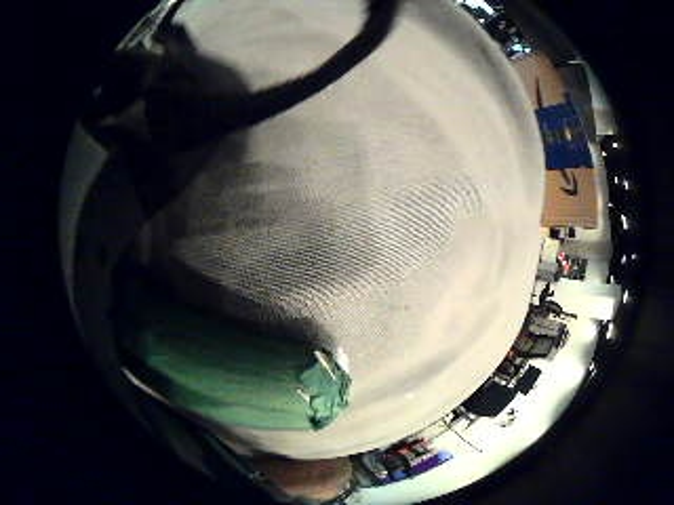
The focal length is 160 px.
**Question:** I want to know how far the point at (327, 306) is from the point at (357, 280). I need it in m. Leave out the unit.
**Answer:** 0.008

**Question:** What's the distance to the point at (357, 280) from the camera position? I need it in m. Leave out the unit.
**Answer:** 0.034

**Question:** In this picture, how far from the camera is the point at (354, 217)? I need it in m. Leave out the unit.
**Answer:** 0.033

**Question:** How far into the scene is the point at (239, 150), counting from the camera? I need it in m. Leave out the unit.
**Answer:** 0.026

**Question:** Using depth, how far is the point at (312, 108) from the point at (239, 150)? I need it in m. Leave out the unit.
**Answer:** 0.017

**Question:** Looking at this photo, what's the depth of the point at (365, 217)? I need it in m. Leave out the unit.
**Answer:** 0.033

**Question:** What's the distance between the point at (354, 217) and the point at (335, 261)? I need it in m. Leave out the unit.
**Answer:** 0.010

**Question:** Check whether the distance from the camera to the point at (335, 261) exceeds 0.05 m.
**Answer:** no

